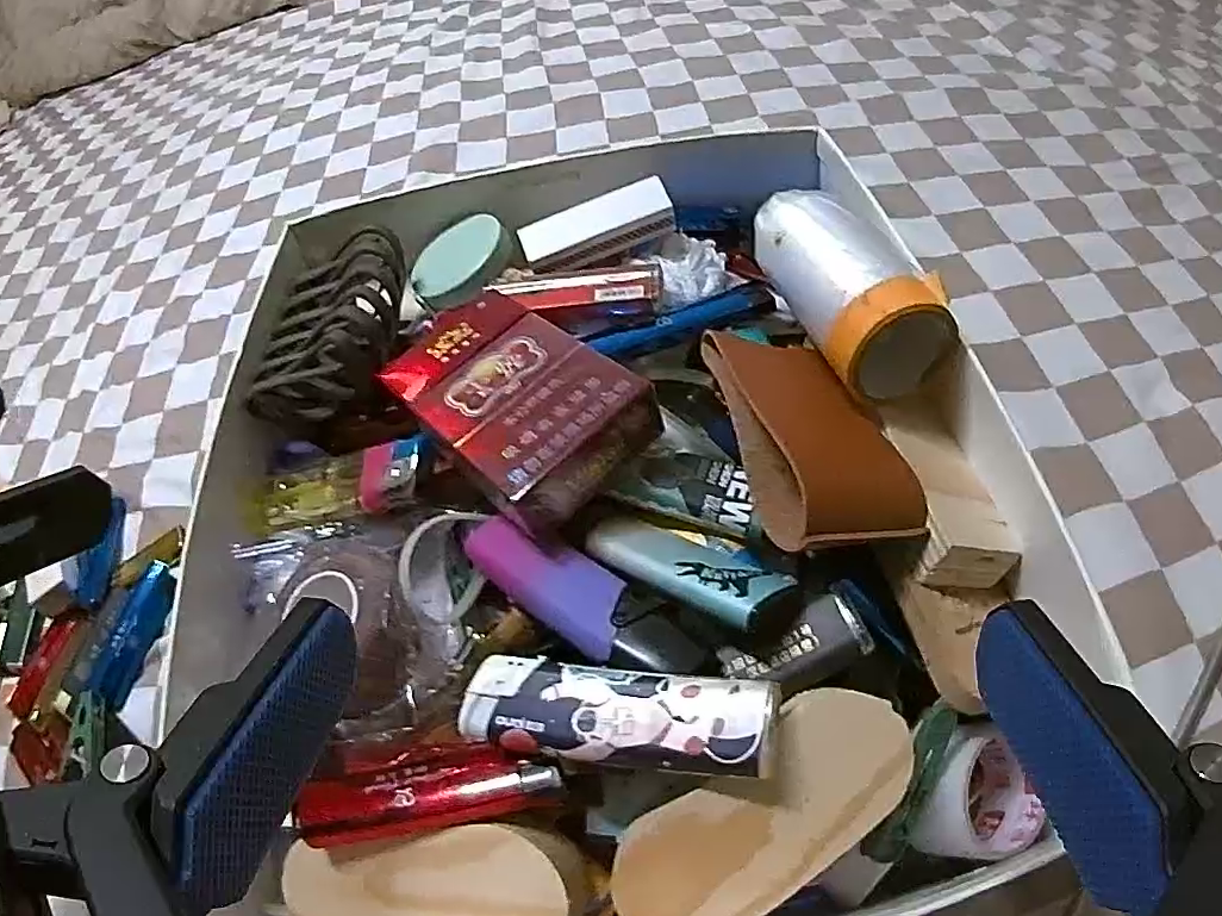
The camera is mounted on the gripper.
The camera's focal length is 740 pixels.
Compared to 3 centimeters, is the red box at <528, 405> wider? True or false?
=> True
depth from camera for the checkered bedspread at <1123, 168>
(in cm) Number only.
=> 47
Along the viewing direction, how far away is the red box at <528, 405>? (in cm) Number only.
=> 22
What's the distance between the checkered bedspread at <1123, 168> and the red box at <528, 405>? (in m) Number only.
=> 0.50
